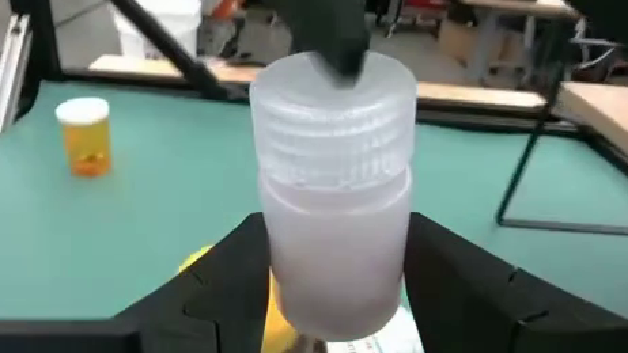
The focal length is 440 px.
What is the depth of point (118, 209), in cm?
38.8
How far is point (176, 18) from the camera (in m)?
2.12
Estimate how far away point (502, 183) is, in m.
0.48
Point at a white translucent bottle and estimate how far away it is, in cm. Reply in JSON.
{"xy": [335, 131], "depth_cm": 7.5}
